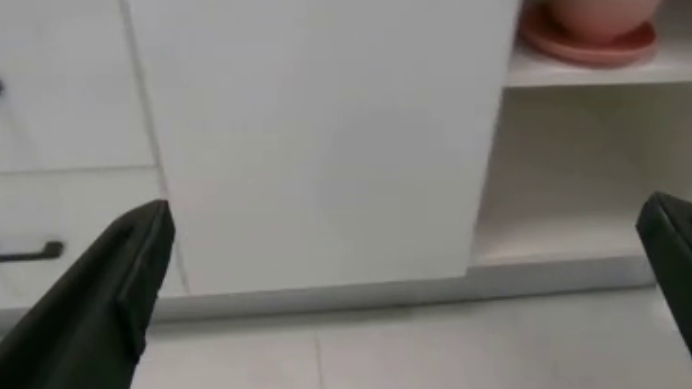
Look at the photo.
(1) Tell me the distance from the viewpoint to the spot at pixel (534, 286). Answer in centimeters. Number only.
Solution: 95.5
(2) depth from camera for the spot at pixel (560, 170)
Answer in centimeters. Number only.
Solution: 103.0
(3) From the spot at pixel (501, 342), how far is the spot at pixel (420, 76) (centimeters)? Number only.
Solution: 43.3
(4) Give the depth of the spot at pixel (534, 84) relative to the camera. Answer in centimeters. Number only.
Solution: 72.9
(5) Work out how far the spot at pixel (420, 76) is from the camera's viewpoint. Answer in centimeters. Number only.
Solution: 68.7
